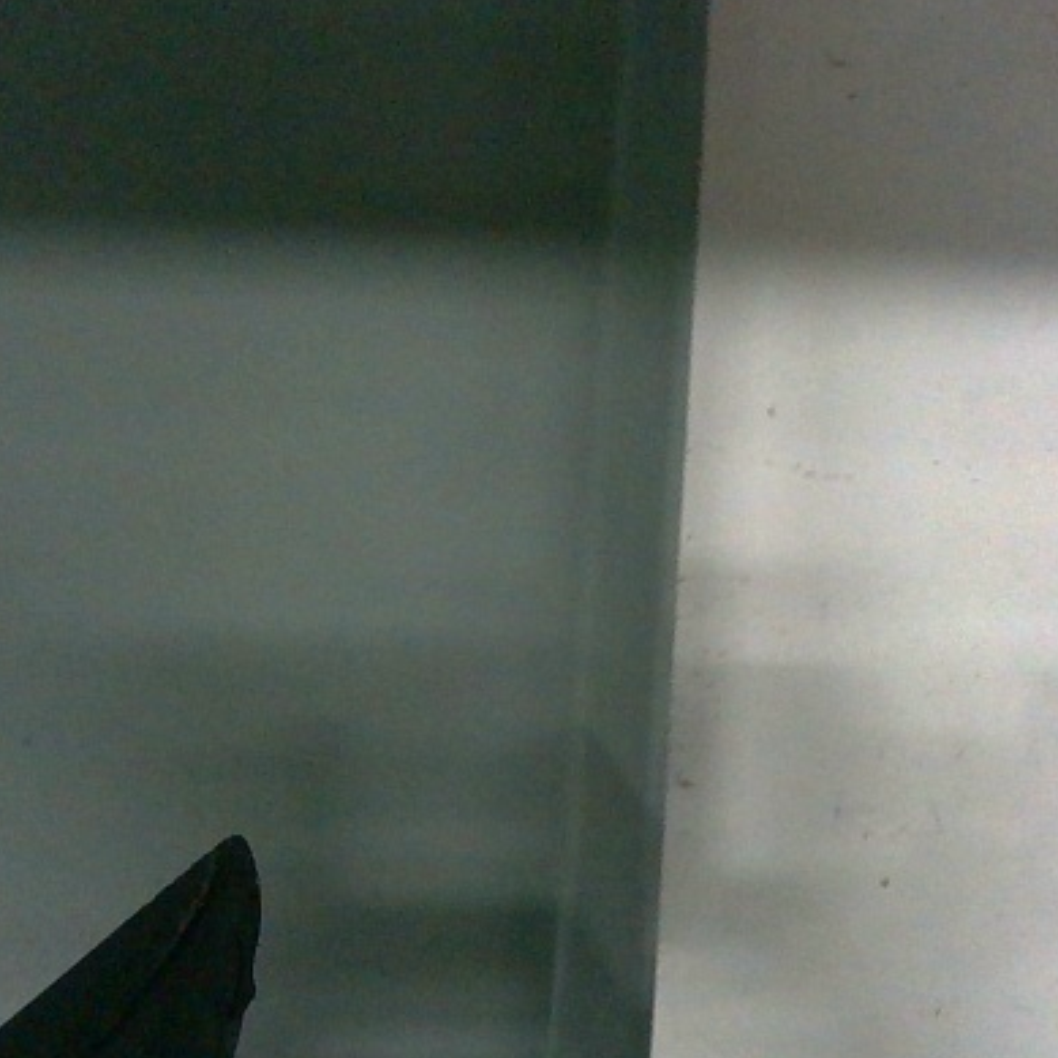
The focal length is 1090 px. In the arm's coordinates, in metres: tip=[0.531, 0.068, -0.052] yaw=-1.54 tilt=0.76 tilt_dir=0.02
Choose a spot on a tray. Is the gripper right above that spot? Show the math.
Tray: pixel (148, 550)
Where the gripper would land: (678, 868)
Gap right in the image ≈ -0.064 m
Gap up in the image ≈ 0.037 m
Image right, in the arm's axes = (cos(yaw), sin(yaw)) = (cos(-1.54), sin(-1.54)) = (0.031, -1.000)
Image up, in the arm's axes = (-sin(yaw), cos(yaw)) = (1.000, 0.031)
Move = gap right × image right + gap up × image up = -0.064 × (0.031, -1.000) + 0.037 × (1.000, 0.031) = (0.035, 0.065) m
New position = tip + move = (0.531, 0.068) + (0.035, 0.065) = (0.566, 0.133) m
Distance to move = √(0.035² + 0.065²) = 0.074 m
Lined up (within 0.02 m)? 0.074 ≥ 0.02, so no
